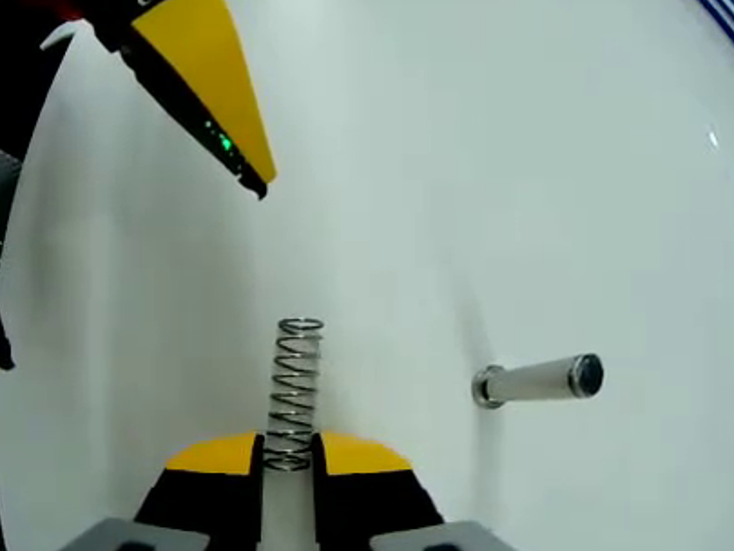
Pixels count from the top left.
the short silver metal pin depth (from camera): 101 mm
measured depth of the surface at [395, 67]: 184 mm
